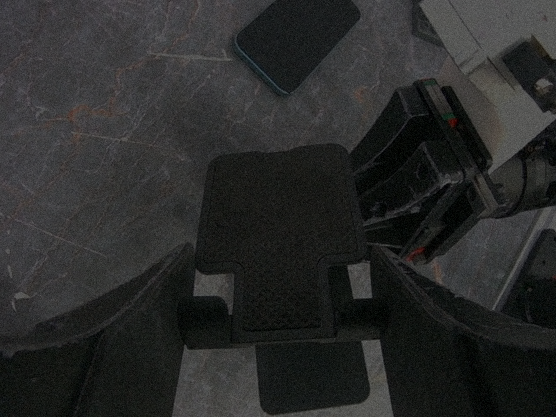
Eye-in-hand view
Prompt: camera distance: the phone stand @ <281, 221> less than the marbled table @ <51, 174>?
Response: Yes.

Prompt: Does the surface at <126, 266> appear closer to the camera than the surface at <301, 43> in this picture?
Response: Yes.

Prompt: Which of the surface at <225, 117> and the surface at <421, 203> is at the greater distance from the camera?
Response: The surface at <225, 117> is further away.

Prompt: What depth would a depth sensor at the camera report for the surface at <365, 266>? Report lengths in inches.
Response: About 13.8 inches.

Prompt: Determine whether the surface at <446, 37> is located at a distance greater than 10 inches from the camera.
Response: No.

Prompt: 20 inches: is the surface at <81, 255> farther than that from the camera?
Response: No.

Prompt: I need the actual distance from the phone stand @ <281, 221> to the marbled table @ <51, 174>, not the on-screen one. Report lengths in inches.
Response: About 8.0 inches, straight-line.

